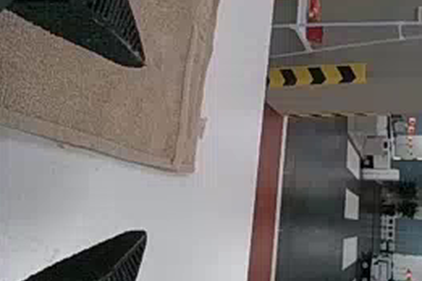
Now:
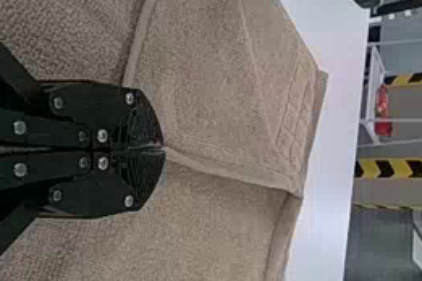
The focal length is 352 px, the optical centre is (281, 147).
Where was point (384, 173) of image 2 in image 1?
[316, 80]
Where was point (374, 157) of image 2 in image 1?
[306, 64]
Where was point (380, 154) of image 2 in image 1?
[312, 61]
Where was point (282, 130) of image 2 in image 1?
out of view
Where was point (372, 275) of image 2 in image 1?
[309, 181]
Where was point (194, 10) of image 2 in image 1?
out of view
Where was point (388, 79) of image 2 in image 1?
out of view
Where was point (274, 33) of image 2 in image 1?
out of view
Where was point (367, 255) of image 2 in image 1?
[305, 163]
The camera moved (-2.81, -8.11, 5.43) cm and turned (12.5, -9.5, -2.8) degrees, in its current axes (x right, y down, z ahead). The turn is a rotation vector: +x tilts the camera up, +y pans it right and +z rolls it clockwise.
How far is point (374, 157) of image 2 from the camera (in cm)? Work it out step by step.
Same point in image 1: (306, 64)
Lens distortion: small
Corrected for the turn = (306, 64) rotated by (-12.5, 9.5, 2.8) degrees = (367, 144)
Shift in y = 144 - 157 = -13 px
Pixels from centre = 144 - 147 = -3 px
Depth = (focal length * move down - pixels from centre * move ahead) / shift = (352 * (-8.11) - (-3) * 5.43) / (-13) = (-2854.72 - (-16.29)) / (-13) = -2838.43 / (-13) = 218.3 cm
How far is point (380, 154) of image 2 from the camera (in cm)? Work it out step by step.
Same point in image 1: (312, 61)
Lens distortion: small
Corrected for the turn = (312, 61) rotated by (-12.5, 9.5, 2.8) degrees = (373, 141)
Shift in y = 141 - 154 = -13 px
Pixels from centre = 141 - 147 = -6 px
Depth = (focal length * move down - pixels from centre * move ahead) / shift = (352 * (-8.11) - (-6) * 5.43) / (-13) = (-2854.72 - (-32.58)) / (-13) = -2822.14 / (-13) = 217.1 cm
